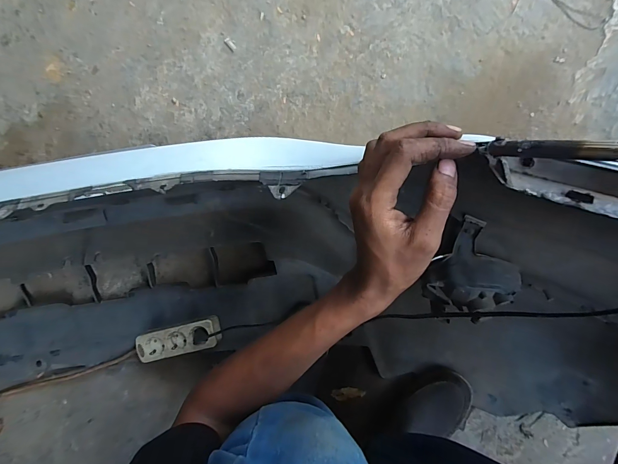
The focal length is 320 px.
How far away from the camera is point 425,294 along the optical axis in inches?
19.39

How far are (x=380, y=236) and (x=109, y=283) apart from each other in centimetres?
62.6

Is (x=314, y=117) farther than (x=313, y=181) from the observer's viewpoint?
Yes

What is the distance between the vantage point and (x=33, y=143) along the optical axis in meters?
0.656

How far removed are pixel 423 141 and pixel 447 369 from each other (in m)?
0.493

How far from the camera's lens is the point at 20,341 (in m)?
0.640

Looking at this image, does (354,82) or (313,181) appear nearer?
(313,181)

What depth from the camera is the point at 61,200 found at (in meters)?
0.432

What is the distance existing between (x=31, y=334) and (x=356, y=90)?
823 millimetres

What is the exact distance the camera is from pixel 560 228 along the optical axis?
0.385 metres

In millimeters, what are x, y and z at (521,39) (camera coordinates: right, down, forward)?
(404, -364, 624)

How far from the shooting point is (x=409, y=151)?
0.234 m

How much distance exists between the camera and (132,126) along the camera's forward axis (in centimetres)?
64.5

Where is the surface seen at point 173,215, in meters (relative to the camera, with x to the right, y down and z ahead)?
(-0.268, -0.032, 0.627)

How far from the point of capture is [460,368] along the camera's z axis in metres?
0.583

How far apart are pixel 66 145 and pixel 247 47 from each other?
0.413 meters

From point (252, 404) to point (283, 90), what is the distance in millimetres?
554

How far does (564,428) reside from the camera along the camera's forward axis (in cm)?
59.2

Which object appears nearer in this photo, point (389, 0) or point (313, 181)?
point (313, 181)

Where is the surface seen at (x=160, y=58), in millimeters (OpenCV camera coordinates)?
(-296, -344, 648)

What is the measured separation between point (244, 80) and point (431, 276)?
507 mm
